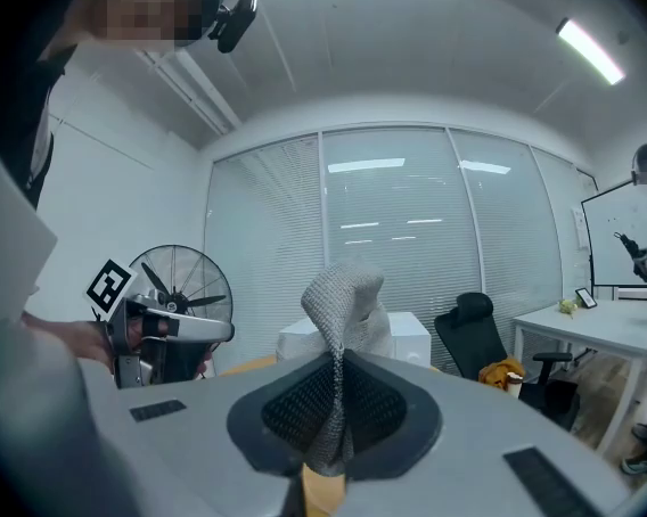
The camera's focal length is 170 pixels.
Depth estimate for the surface at (467, 357), please. In inches, please. A rough figure will do. Just the number.
26

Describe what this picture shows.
A wide-angle view of an office with glass partitions and blinds, where a gripper is over a light-coloured table with a grey cloth, a person holds a device with a square marker on the left, and a black chair and white desk are on the right.

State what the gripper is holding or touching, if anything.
The gripper is holding a grey textured cloth.

Is the surface at (478, 196) at a shallower depth than the surface at (261, 156)? Reply YES or NO.
YES

Is the camera closer to the cloth at (340, 308) than to the surface at (476, 249)? Reply YES or NO.
YES

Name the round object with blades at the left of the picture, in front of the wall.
A fan.

